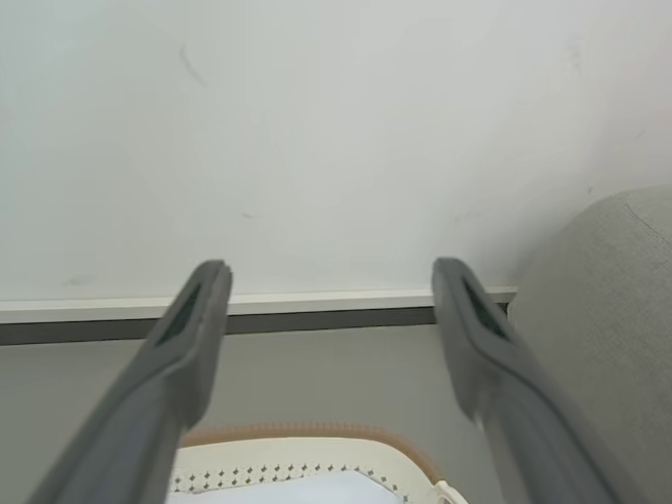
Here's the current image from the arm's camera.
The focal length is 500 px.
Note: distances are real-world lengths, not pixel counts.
- Distance, the point at <495, 378> to the point at <419, 205>?
- 23.5 inches
- What is the range offset of the point at <419, 205> behind the point at <495, 378>?
- 23.0 inches
- How far back is the point at <495, 39> relative to the point at <84, 66>, as seen by the camera?
- 3.6 inches
- which of the point at <574, 446> and the point at <529, 157> does the camera see from farther away
- The point at <529, 157>
- The point at <272, 496> — depth?
- 18.8 inches
- Compute the norm of the vector from the point at <574, 446> to the point at <529, 157>.
- 25.7 inches
